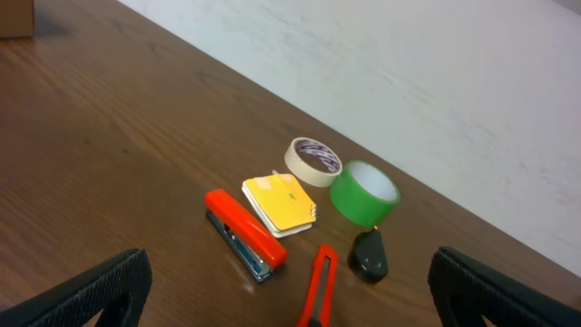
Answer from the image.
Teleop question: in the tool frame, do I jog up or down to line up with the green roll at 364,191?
Go down.

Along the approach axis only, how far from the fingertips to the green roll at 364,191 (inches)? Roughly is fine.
10 inches ahead.

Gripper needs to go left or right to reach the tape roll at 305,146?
The tape roll at 305,146? right.

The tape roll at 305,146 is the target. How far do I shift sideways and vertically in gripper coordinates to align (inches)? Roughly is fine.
Go 1 inch right and 4 inches down.

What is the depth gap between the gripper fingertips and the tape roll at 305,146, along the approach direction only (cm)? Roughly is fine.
About 38 centimeters along the axis.

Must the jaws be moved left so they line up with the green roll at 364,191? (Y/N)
N

